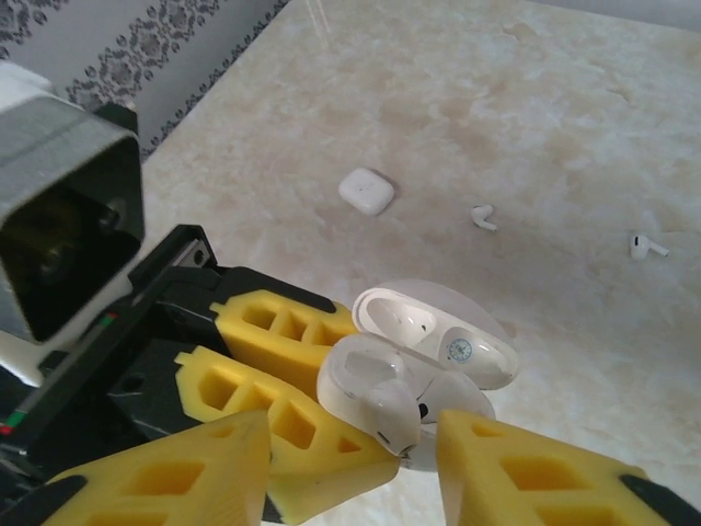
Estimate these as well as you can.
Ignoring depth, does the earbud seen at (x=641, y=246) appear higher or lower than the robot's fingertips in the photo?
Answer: Higher.
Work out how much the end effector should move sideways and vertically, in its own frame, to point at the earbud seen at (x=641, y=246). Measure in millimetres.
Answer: 270 millimetres to the right / 81 millimetres down.
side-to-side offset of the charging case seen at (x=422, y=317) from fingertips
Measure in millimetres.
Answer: 20 millimetres to the right.
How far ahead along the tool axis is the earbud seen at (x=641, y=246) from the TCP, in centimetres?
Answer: 29.5 centimetres.
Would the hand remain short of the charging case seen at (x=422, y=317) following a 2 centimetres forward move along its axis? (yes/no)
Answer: Yes.
